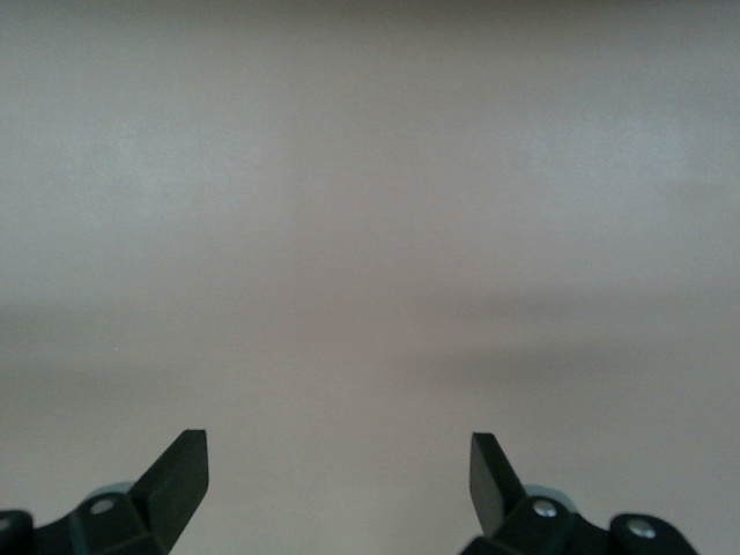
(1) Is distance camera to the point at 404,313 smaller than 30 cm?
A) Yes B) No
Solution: B)
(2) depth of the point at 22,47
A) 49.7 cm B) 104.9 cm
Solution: A)
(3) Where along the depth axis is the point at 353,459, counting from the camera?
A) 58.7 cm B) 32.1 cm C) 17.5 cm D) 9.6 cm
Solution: A)
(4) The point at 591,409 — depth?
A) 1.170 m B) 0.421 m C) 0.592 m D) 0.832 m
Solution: C)
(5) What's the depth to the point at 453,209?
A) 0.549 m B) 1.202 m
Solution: A)
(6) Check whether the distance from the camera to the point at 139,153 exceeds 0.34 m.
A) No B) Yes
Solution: B)
